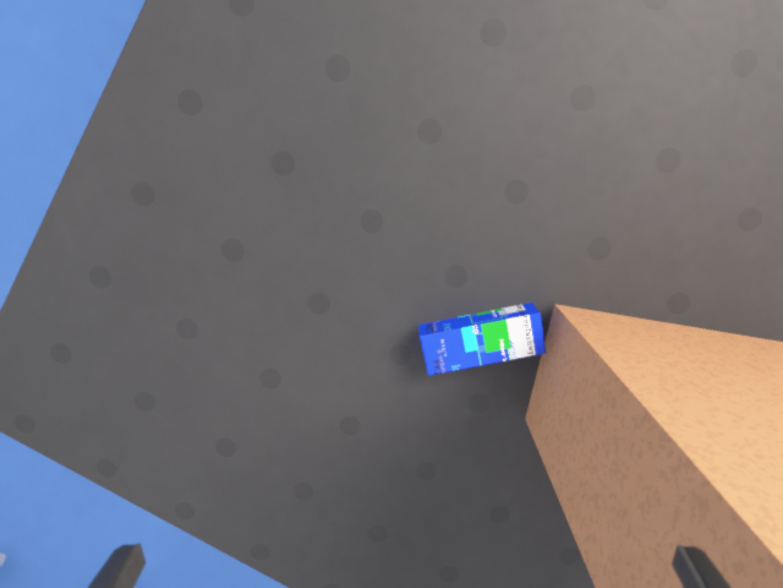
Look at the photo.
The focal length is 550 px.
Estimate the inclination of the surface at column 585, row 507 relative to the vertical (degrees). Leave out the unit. 0
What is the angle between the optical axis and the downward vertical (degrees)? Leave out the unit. 16
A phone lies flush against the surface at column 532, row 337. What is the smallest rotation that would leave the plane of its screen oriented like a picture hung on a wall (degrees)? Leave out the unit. 90
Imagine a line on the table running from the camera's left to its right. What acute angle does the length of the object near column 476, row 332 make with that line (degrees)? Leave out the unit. 12
